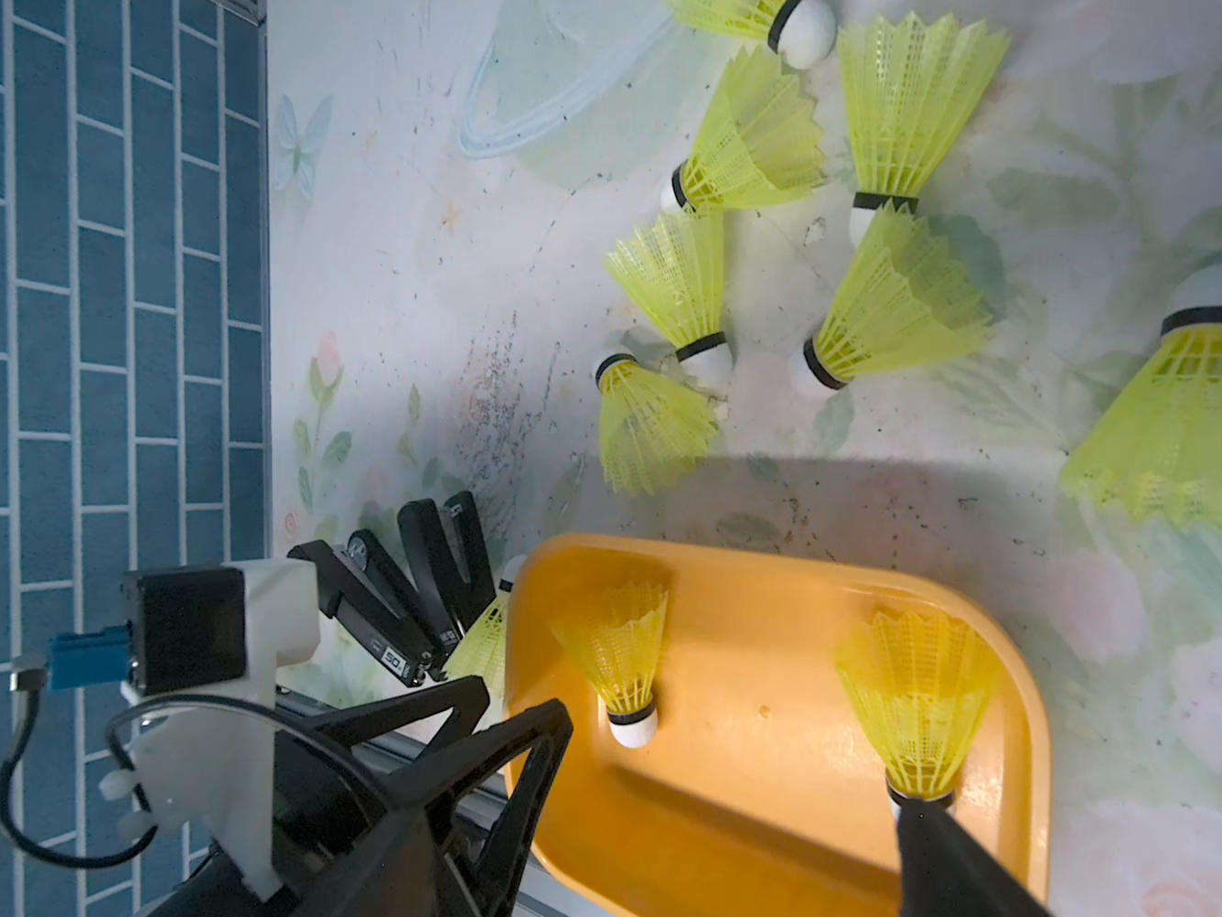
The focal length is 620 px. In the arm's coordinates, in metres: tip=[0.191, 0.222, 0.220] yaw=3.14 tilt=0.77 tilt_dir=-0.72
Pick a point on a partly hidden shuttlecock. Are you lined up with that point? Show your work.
Partly hidden shuttlecock: pixel (750, 166)
Going straight down, the gripper lands at: (933, 612)
Error right in the picture ≈ -0.067 m
Error up in the picture ≈ 0.183 m
Picture right, in the arm's axes = (cos(yaw), sin(yaw)) = (cos(3.14), sin(3.14)) = (-1.000, 0.002)
Picture up, in the arm's axes = (-sin(yaw), cos(yaw)) = (-0.002, -1.000)
Move = error right * picture right + error up * picture up = -0.067 * (-1.000, 0.002) + 0.183 * (-0.002, -1.000) = (0.067, -0.183) m
Goal = tip + move = (0.191, 0.222) + (0.067, -0.183) = (0.258, 0.039) m
Distance to move = sqrt(0.067^2 + (-0.183)^2) = 0.195 m
Lined up (within 0.02 m)? 0.195 >= 0.02, so no
